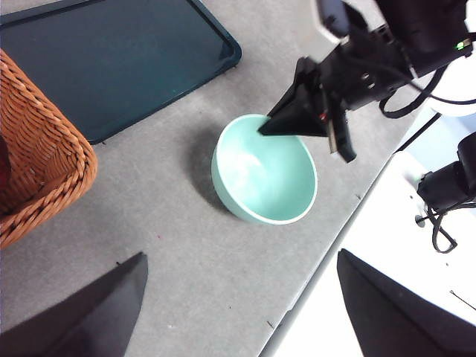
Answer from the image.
Q1. For alignment with the bowl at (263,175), what lateral step should the arm take? (Unit: cm) Round it.
A1. right 2 cm

Q2. Measured only along the gripper's pointing direction, how far away from the fingertips is the bowl? (Unit: cm) Round it.
A2. 28 cm

Q3. How much left-right adjustment before the fingers are lined up with the basket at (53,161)? (Unit: cm) Round it.
A3. left 16 cm

Q4. What distance separates the basket from the camera? (Unit: cm) Round it.
A4. 28 cm

